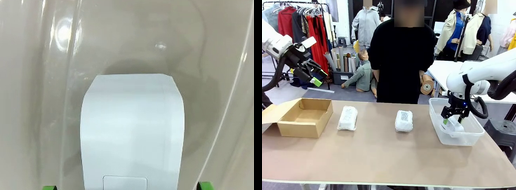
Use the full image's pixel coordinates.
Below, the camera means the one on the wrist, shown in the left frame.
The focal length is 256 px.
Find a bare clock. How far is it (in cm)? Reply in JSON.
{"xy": [133, 140], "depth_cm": 10.9}
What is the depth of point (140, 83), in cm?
13.1
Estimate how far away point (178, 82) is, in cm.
17.2
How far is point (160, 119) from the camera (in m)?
0.107
